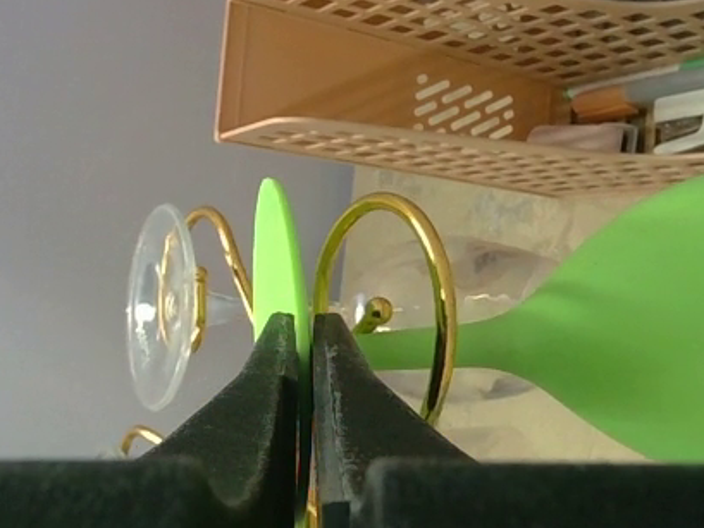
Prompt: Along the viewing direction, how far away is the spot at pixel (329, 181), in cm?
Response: About 82.3 cm

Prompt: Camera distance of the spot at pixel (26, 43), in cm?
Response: About 65.0 cm

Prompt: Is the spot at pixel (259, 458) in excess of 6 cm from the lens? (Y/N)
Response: Y

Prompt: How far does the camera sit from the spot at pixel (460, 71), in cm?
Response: About 50.0 cm

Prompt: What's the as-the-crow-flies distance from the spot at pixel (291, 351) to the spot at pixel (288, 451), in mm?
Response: About 39 mm

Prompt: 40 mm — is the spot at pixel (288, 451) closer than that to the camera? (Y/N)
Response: N

